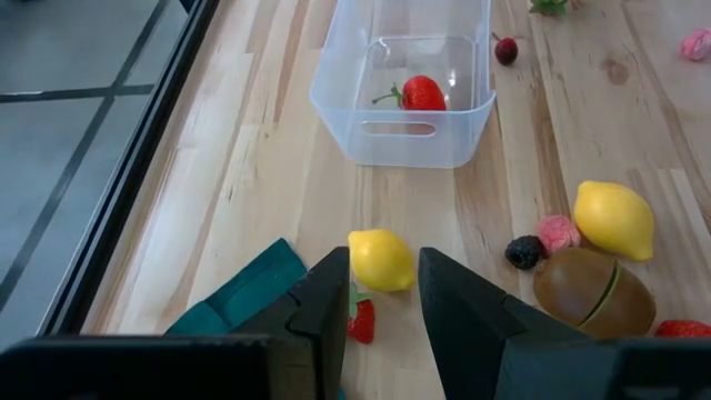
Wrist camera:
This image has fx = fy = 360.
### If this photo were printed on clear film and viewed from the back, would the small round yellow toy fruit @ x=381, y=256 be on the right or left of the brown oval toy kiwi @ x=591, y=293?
Right

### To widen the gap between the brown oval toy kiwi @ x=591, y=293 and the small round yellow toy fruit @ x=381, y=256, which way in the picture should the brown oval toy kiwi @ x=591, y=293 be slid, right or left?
Right

